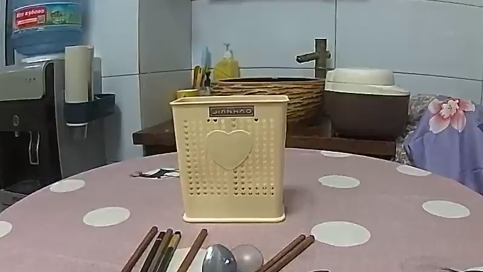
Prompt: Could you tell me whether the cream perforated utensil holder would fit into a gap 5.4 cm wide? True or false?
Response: false

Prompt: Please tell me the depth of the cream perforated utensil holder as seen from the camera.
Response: Judging by eye, the cream perforated utensil holder is 44.2 cm from the camera.

